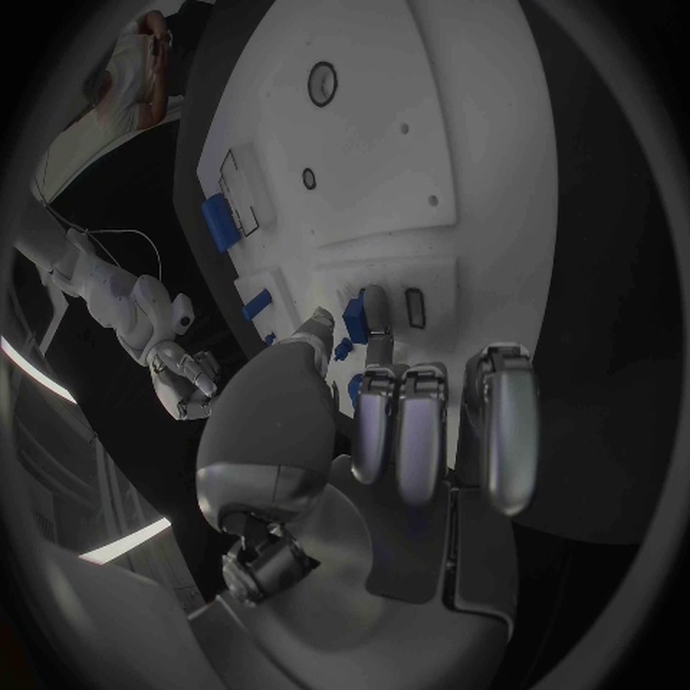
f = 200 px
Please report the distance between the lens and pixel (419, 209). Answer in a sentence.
The distance between the camera and pixel (419, 209) comes out to 8 cm.

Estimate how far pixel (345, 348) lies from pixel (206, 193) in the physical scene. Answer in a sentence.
A string stretched from pixel (206, 193) to pixel (345, 348) would measure 30 cm.

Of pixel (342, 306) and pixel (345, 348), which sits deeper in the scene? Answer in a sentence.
Ranking pixel (342, 306) and pixel (345, 348) by depth, the farther comes out as pixel (345, 348).

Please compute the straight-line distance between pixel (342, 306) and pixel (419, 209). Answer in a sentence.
In the real scene, pixel (342, 306) and pixel (419, 209) are separated by 9 cm, point to point.

